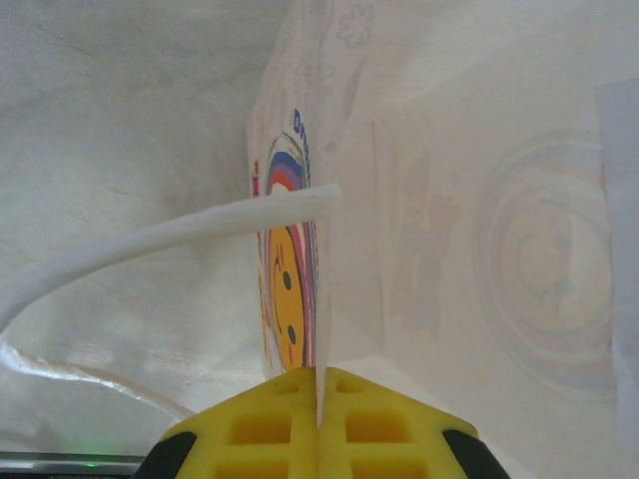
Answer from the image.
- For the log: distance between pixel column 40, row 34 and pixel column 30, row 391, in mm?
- Roughly 265 mm.
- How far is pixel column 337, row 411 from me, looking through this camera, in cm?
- About 7 cm from the camera.
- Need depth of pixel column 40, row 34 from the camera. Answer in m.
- Somewhere near 0.28 m.
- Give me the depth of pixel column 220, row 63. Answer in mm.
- It's roughly 317 mm from the lens.
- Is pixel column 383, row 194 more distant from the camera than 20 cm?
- yes
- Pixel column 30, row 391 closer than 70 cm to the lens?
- yes
